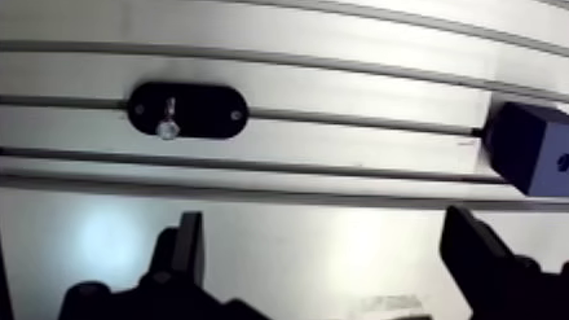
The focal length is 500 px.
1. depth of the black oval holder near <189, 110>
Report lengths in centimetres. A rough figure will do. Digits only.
42
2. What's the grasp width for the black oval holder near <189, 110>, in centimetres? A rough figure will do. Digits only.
5
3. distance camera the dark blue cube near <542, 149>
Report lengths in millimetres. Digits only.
393
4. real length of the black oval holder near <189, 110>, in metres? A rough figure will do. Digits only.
0.11
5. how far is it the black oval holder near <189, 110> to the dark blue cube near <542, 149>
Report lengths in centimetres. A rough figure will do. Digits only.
32
